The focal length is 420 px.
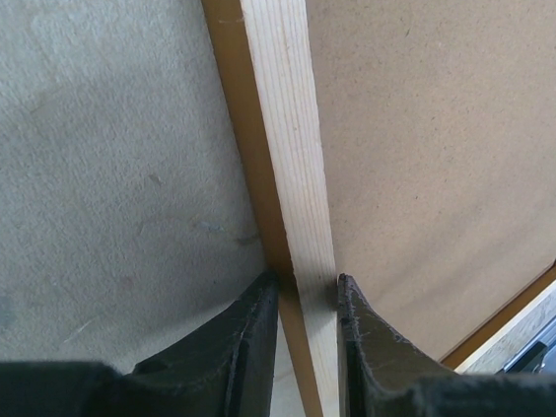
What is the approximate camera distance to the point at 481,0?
5.21 inches

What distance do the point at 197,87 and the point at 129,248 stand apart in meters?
0.046

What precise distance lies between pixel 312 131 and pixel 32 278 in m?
0.078

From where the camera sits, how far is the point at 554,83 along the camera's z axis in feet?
0.602

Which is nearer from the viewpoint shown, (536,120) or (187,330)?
(187,330)

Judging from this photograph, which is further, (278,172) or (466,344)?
(466,344)

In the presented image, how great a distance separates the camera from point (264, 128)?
0.351 feet

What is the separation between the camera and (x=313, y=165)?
0.121 meters

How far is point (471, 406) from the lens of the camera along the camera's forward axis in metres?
0.030

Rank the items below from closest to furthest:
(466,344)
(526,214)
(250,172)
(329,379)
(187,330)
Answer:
(250,172) < (187,330) < (329,379) < (526,214) < (466,344)

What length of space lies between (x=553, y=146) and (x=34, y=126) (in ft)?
0.768

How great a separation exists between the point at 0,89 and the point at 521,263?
29.4cm

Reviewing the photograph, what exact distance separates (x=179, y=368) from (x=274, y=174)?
0.058 metres

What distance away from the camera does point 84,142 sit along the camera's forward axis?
9.9 cm

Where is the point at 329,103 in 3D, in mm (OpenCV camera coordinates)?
(15, -31, 122)

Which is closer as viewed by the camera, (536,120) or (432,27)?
(432,27)

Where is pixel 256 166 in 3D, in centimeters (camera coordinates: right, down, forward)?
(-0.5, -1.2, 11.9)

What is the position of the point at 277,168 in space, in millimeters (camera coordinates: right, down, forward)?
(0, -11, 115)

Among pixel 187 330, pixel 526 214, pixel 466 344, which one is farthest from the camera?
pixel 466 344

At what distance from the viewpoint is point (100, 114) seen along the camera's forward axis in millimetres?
98

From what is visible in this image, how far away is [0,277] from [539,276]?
342 millimetres

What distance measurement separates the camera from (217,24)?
9.8cm

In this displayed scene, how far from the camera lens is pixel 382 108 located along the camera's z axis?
0.133 m
